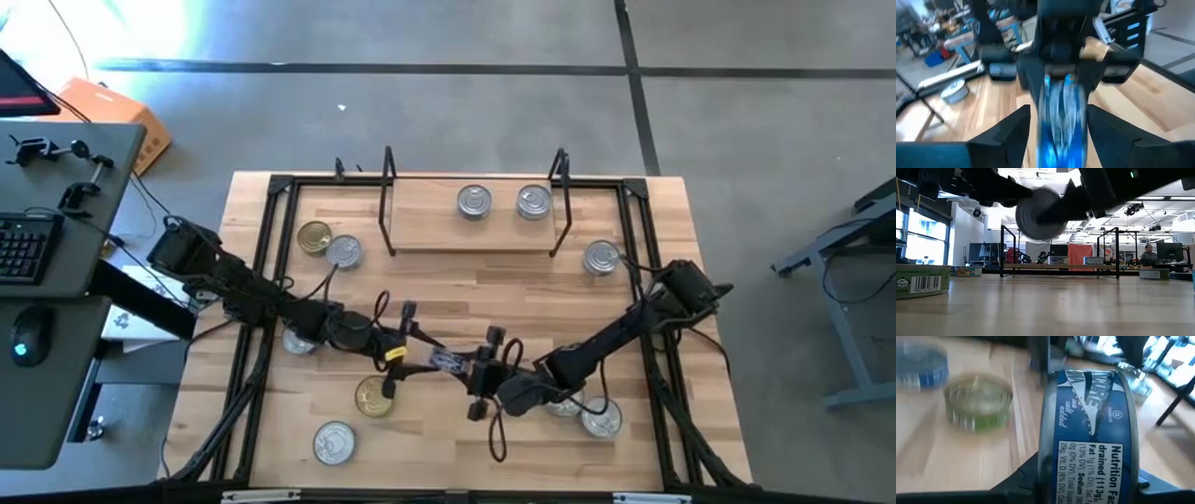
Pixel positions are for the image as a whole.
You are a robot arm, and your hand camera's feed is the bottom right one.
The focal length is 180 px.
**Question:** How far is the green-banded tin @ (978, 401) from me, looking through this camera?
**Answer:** 23.7 centimetres.

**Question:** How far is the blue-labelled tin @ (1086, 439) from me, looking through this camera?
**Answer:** 6.3 centimetres.

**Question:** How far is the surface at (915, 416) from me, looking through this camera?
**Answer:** 23.3 centimetres.

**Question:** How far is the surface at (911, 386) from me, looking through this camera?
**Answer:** 26.0 centimetres.

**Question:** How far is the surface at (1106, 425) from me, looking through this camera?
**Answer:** 6.3 centimetres.

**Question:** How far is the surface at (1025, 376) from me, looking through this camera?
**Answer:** 37.8 centimetres.

